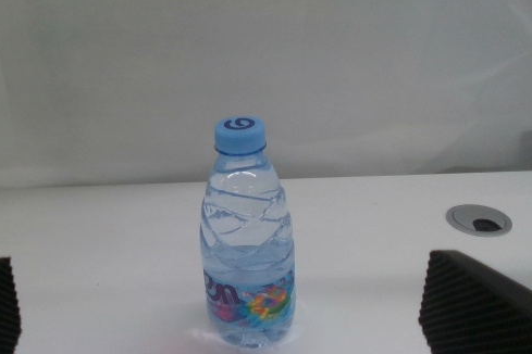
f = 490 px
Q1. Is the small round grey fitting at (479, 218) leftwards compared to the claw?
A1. no

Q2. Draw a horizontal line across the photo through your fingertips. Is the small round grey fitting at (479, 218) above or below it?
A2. above

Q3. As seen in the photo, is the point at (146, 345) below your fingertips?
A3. yes

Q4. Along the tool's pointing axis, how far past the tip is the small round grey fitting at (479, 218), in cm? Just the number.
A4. 33.5

